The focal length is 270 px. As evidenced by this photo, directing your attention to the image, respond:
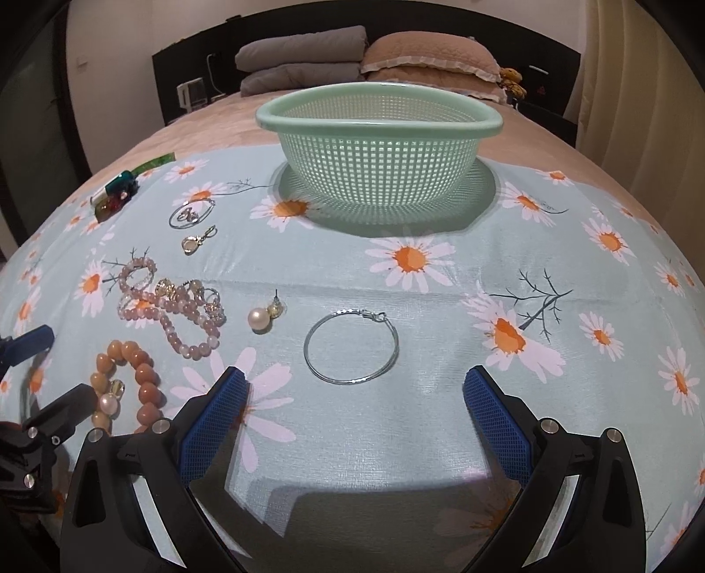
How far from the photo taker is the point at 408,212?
0.189m

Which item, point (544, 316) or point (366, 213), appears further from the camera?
point (366, 213)

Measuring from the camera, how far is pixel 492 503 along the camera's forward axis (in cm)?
7.1

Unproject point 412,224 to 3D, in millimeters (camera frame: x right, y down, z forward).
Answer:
(42, -48, 181)

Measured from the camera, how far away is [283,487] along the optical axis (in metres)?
0.080

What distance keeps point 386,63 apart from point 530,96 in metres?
0.929

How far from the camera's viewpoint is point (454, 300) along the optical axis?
14.2 centimetres

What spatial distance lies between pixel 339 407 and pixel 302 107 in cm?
27.5

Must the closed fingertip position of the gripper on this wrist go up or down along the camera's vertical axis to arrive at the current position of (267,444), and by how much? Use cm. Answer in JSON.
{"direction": "down", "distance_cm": 2.3}

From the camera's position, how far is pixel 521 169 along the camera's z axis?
0.262 m

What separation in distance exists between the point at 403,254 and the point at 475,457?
120 mm

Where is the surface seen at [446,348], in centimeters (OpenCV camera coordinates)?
(4.5, 2.7, 12.4)

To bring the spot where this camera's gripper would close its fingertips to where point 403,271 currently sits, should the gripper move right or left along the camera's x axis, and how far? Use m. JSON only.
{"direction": "right", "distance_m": 0.029}

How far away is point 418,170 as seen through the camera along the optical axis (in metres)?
0.156

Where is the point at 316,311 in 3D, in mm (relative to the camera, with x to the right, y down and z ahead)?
(-18, 9, 140)

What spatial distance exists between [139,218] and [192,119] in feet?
2.610

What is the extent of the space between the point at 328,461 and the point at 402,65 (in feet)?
4.575

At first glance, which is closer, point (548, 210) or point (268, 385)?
point (268, 385)

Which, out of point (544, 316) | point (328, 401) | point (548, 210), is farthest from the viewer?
point (548, 210)

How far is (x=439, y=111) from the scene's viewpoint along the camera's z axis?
0.772 feet

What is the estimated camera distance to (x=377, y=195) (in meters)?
0.179

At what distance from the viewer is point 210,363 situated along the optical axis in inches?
4.64

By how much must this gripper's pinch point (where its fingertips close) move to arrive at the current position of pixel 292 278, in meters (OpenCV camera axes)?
(-0.035, -0.045, 0.025)

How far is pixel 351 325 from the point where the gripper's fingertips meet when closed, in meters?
0.021

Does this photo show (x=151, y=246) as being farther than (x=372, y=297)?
Yes

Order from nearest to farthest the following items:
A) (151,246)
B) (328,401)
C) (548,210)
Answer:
(328,401), (151,246), (548,210)

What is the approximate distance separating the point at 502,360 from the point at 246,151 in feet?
1.126
